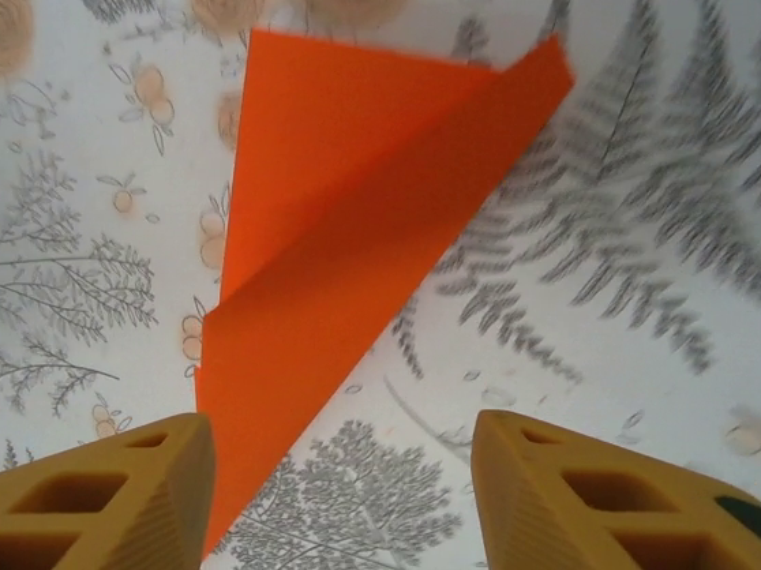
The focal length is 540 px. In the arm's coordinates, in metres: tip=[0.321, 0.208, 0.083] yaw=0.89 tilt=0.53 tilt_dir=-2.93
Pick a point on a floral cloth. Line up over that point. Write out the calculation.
Floral cloth: pixel (602, 306)
Where the gripper would land: (441, 332)
Gap right in the image ≈ 0.041 m
Gap up in the image ≈ 0.011 m
Image right, in the arm's axes = (cos(yaw), sin(yaw)) = (cos(0.89), sin(0.89)) = (0.629, 0.777)
Image up, in the arm's axes = (-sin(yaw), cos(yaw)) = (-0.777, 0.629)
Move = gap right * image right + gap up * image up = 0.041 * (0.629, 0.777) + 0.011 * (-0.777, 0.629) = (0.017, 0.039) m
Target = tip + move = (0.321, 0.208) + (0.017, 0.039) = (0.338, 0.247) m
Length of the move = sqrt(0.017^2 + 0.039^2) = 0.043 m
Lined up already (within 0.02 m)? 0.043 >= 0.02, so no
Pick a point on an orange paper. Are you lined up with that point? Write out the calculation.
Orange paper: pixel (374, 150)
Where the gripper would land: (441, 332)
Gap right in the image ≈ -0.019 m
Gap up in the image ≈ 0.052 m
Image right, in the arm's axes = (cos(yaw), sin(yaw)) = (cos(0.89), sin(0.89)) = (0.629, 0.777)
Image up, in the arm's axes = (-sin(yaw), cos(yaw)) = (-0.777, 0.629)
Move = gap right * image right + gap up * image up = -0.019 * (0.629, 0.777) + 0.052 * (-0.777, 0.629) = (-0.052, 0.018) m
Target = tip + move = (0.321, 0.208) + (-0.052, 0.018) = (0.269, 0.226) m
Length of the move = sqrt((-0.052)^2 + 0.018^2) = 0.055 m
Lined up (within 0.02 m)? 0.055 >= 0.02, so no
